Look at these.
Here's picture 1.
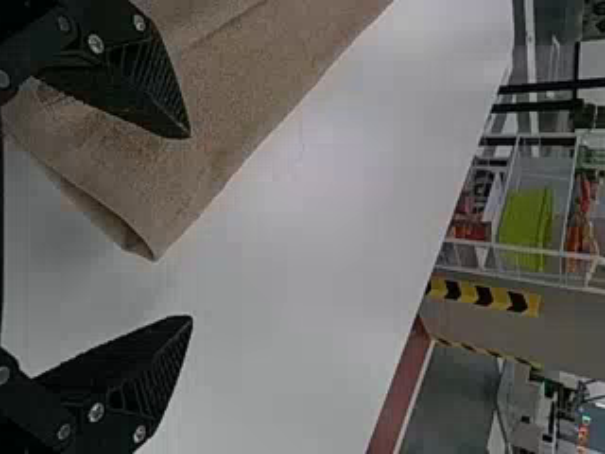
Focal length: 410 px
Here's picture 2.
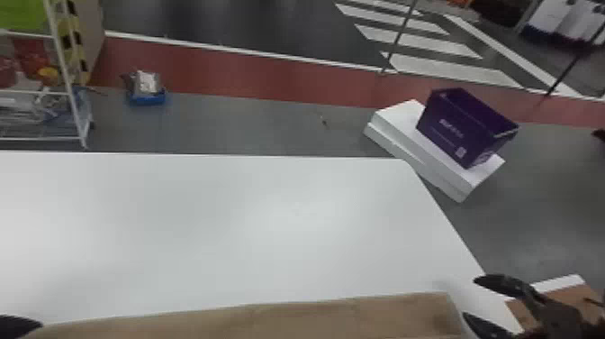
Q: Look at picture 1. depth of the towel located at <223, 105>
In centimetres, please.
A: ~29.6 cm
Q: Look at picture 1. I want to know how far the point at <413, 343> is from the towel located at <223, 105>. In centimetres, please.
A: ~291.7 cm
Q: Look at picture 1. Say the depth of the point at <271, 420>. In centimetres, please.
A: ~40.2 cm
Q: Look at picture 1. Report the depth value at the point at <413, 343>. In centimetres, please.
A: ~292.1 cm
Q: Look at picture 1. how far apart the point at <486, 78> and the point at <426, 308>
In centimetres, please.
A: ~215.6 cm
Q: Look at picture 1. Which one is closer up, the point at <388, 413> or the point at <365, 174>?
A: The point at <365, 174>
